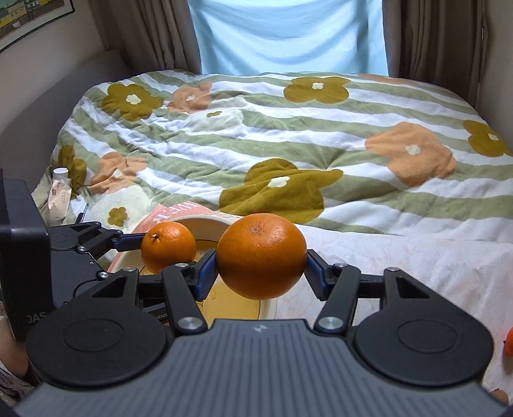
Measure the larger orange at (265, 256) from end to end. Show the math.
Physical size ~ 4.8 cm
Opposite edges: (216, 256), (306, 256)
Size in the image = 306 - 216 = 90 px
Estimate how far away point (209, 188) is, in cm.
64.1
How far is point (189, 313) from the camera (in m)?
0.06
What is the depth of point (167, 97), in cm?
108.0
